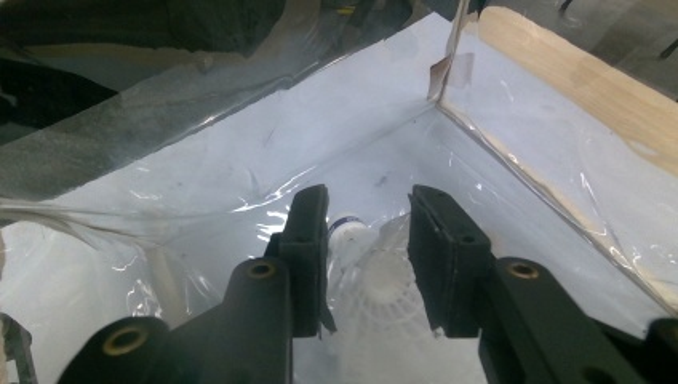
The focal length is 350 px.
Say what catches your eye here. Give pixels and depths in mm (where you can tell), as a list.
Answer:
- white shuttlecock (376,288): 207 mm
- clear plastic bag (520,144)

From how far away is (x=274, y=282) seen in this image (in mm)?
67

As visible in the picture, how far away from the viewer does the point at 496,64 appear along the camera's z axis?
1.004 feet

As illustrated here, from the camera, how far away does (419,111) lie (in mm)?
277

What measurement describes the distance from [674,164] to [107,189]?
414mm

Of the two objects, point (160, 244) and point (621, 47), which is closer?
point (160, 244)

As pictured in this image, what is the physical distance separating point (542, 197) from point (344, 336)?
0.160 metres

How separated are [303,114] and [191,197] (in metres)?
0.105

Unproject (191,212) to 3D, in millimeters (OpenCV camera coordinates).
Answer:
(-101, 13, 239)

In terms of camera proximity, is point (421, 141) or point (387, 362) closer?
point (387, 362)

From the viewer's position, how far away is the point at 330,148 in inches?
10.29

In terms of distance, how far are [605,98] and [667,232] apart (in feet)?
0.476

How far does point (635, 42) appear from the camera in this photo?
130.7cm

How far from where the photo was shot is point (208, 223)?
23.3 centimetres

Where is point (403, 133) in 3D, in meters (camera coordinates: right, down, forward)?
(0.051, -0.045, 0.267)

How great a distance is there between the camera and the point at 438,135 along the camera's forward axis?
26.5 cm

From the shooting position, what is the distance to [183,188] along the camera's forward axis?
24.9cm

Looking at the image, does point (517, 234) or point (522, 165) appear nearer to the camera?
point (517, 234)
